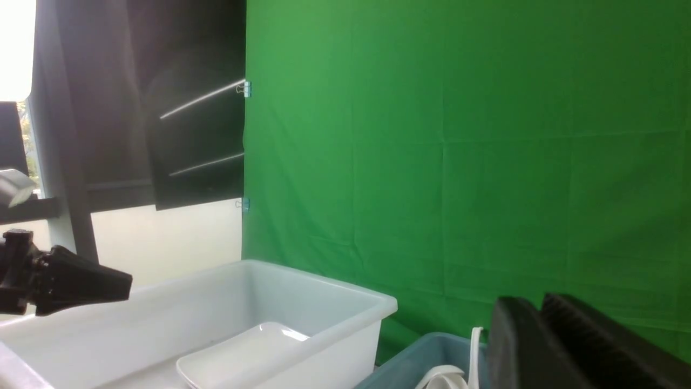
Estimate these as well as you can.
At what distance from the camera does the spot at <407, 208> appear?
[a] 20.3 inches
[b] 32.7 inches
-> b
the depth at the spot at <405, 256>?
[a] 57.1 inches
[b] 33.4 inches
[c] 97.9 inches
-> b
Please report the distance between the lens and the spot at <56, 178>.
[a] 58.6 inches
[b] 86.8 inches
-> a
